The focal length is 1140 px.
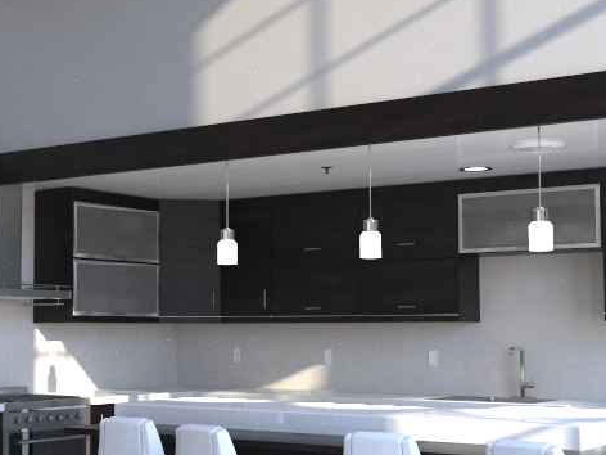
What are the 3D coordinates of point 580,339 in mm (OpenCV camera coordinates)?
(1729, 704, 7268)

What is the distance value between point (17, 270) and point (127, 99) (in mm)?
1536

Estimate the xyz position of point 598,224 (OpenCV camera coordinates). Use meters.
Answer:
(1.74, -0.02, 6.92)

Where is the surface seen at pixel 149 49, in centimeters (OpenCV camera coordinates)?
(-85, -99, 628)

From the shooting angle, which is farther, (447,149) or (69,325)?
(69,325)

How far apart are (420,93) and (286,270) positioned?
115 inches

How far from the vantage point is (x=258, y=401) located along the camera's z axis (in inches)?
222

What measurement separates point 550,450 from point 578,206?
344cm

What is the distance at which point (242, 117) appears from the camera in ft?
19.4

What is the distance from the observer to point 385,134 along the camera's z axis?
5.43 m

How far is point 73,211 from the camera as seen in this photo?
7.56 metres

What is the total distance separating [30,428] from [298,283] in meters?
2.23

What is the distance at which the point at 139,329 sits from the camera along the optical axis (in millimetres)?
8602

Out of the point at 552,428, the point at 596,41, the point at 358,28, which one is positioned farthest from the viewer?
the point at 358,28

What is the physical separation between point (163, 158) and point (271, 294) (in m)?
2.23

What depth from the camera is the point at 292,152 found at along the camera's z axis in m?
5.72

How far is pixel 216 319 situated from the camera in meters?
8.35

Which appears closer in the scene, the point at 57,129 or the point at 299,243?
the point at 57,129

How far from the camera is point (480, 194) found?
733cm

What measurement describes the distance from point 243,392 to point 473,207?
2.01 meters

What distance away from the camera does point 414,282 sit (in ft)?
24.7

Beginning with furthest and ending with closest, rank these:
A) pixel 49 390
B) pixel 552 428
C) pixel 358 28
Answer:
1. pixel 49 390
2. pixel 358 28
3. pixel 552 428

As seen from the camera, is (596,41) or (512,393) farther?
(512,393)
